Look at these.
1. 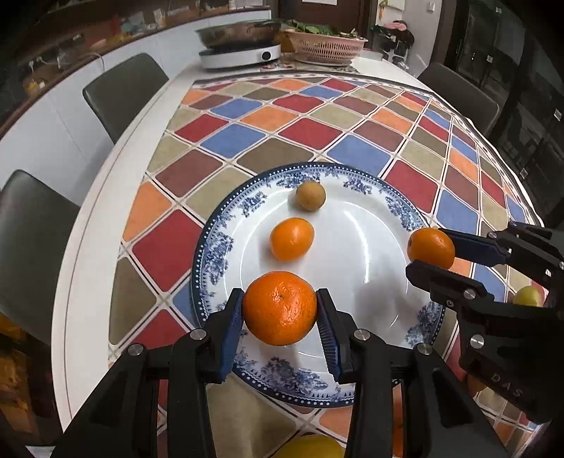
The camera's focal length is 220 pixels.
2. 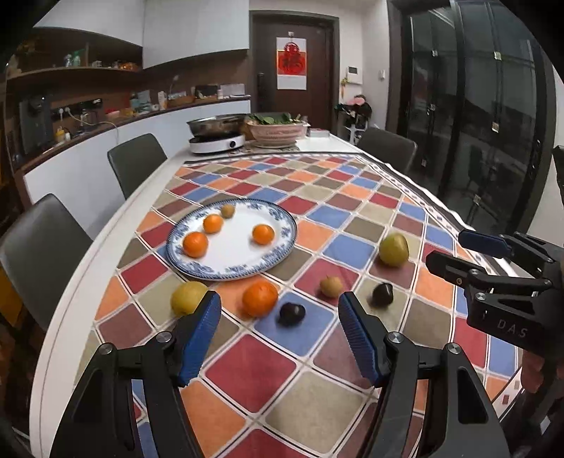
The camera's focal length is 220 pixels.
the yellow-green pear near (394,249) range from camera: 27 centimetres
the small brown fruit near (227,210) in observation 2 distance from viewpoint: 39 centimetres
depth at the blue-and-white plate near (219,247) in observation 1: 17 centimetres
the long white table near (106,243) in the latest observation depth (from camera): 35 centimetres
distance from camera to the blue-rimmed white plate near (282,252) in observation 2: 31 centimetres
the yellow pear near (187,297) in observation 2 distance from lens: 20 centimetres
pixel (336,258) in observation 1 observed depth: 18 centimetres
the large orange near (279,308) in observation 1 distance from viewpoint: 10 centimetres
